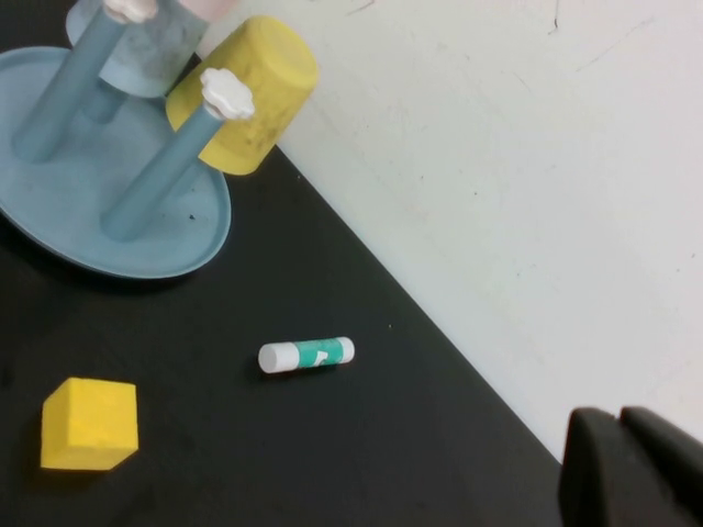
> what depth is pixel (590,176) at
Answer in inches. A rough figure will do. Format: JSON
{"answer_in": 20}
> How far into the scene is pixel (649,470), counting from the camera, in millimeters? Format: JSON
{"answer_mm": 92}
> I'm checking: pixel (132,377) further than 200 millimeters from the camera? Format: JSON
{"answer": true}
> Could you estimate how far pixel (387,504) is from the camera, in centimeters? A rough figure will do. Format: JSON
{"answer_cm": 45}
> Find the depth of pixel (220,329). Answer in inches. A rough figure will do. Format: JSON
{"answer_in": 17}
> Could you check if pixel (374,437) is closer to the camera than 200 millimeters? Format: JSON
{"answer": false}
